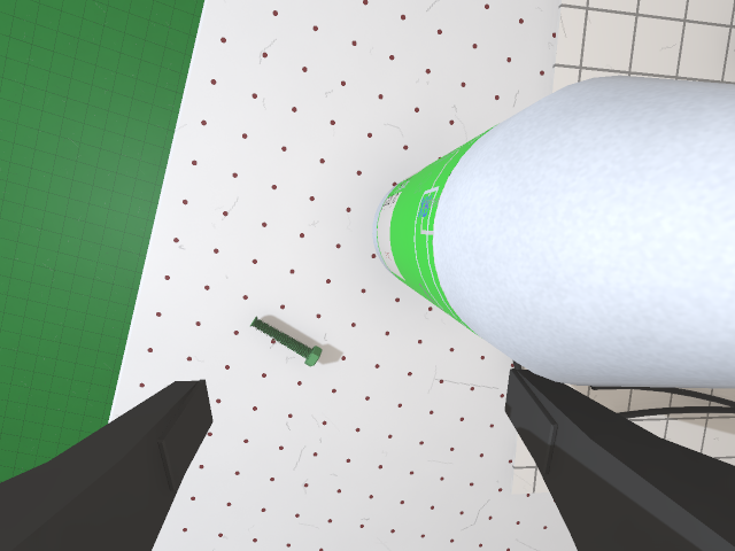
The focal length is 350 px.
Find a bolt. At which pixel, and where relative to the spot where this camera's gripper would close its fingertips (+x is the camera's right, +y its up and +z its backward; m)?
(288, 342), offset (-0.036, -0.004, -0.085)

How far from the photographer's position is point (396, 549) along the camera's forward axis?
20.1 centimetres

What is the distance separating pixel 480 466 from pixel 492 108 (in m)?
0.193

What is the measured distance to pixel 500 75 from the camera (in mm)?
172

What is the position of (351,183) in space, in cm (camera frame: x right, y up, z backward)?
(-0.7, 4.5, -17.1)

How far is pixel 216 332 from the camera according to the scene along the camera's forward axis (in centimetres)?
17.3

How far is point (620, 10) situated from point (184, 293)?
0.253 meters

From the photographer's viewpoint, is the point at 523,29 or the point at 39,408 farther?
the point at 39,408

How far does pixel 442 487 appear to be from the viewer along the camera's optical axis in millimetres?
199

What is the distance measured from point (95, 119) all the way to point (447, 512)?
0.883 m

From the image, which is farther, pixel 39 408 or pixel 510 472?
pixel 39 408

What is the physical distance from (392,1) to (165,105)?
0.720 meters

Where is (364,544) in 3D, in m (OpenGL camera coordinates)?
(-0.002, -0.152, -0.199)

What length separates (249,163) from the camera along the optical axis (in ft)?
0.538

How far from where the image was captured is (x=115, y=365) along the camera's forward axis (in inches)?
30.12

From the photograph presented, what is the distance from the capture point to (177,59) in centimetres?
69.9

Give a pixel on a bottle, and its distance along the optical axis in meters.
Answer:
(585,234), 0.044 meters

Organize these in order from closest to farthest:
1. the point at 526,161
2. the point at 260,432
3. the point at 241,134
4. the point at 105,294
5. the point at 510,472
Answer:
the point at 526,161
the point at 241,134
the point at 260,432
the point at 510,472
the point at 105,294

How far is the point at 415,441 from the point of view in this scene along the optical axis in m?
0.194
